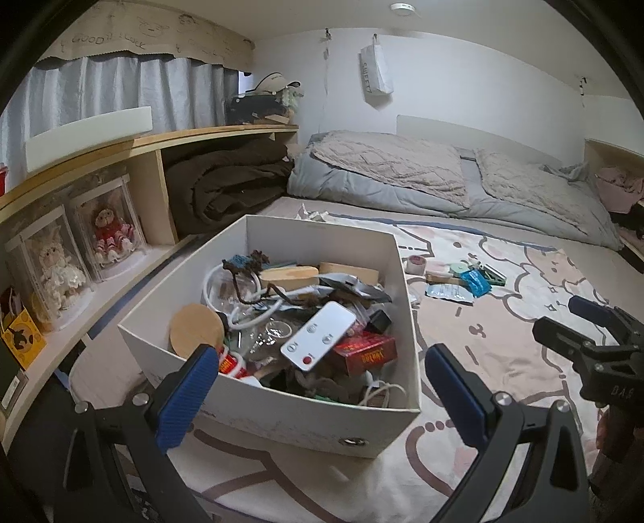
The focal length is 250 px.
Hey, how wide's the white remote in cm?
3.9

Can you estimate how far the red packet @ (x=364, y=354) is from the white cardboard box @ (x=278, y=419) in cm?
9.7

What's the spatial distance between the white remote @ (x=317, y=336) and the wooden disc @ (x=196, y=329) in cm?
13.3

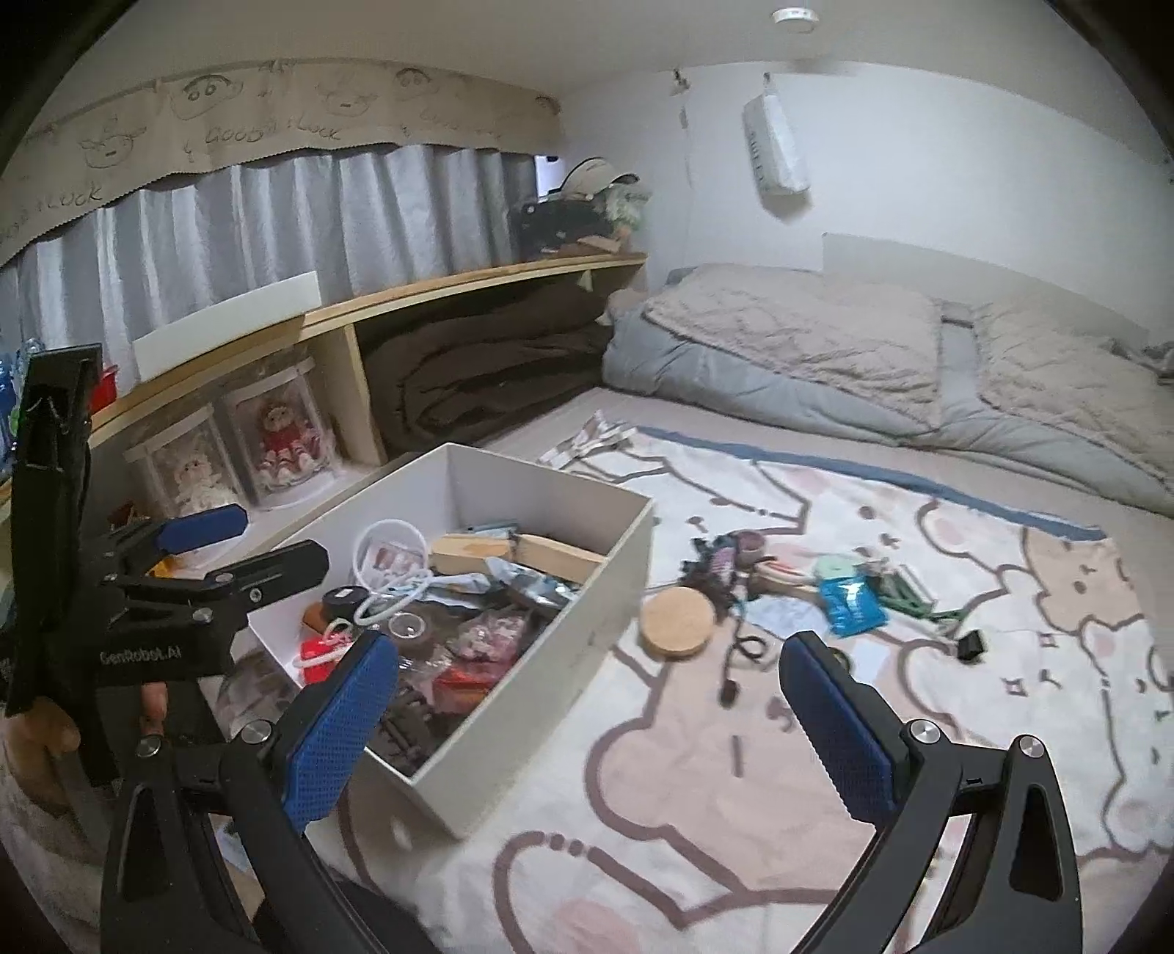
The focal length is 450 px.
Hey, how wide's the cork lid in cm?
7.0

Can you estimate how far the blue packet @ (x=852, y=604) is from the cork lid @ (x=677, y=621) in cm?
17.7

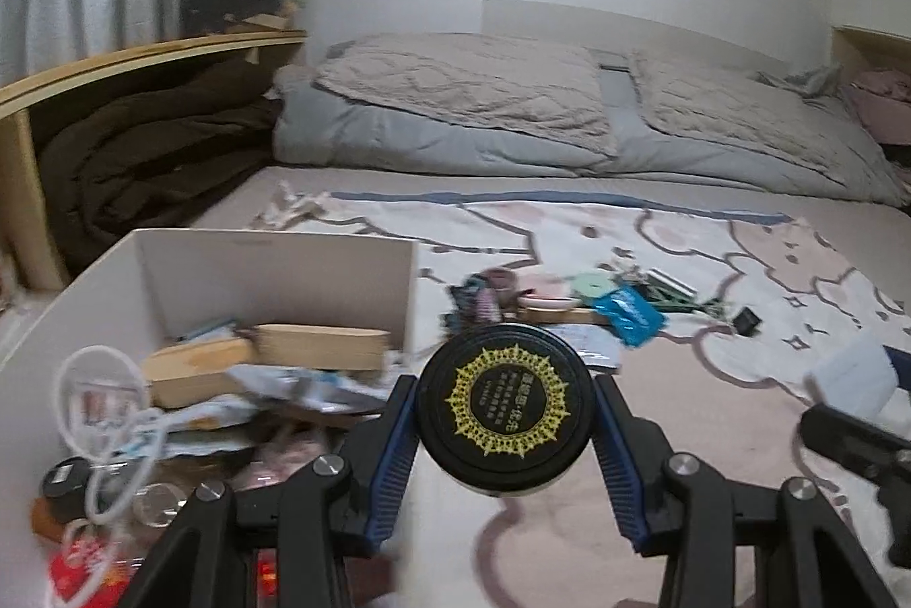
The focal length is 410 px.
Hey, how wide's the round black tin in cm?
4.7

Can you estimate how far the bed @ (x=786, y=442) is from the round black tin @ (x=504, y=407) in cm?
30.2

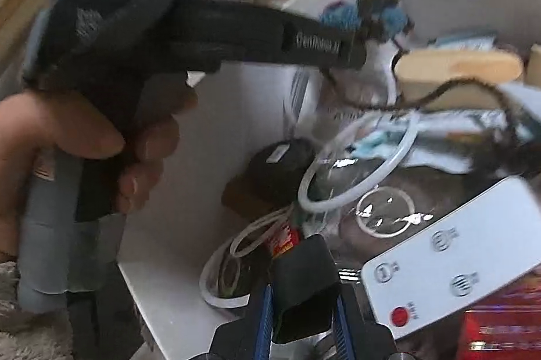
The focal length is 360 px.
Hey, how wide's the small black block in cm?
2.3

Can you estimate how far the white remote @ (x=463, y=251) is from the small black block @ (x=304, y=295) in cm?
6.9

